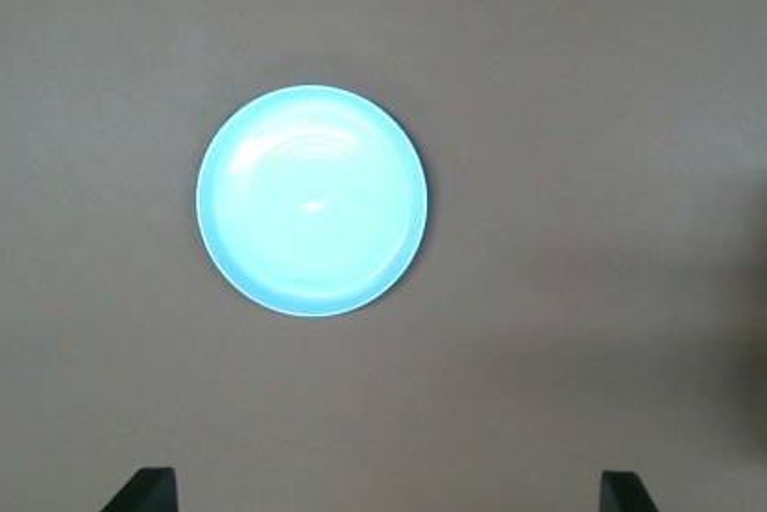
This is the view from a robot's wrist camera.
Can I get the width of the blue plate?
18.6 cm
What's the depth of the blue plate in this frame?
58.6 cm
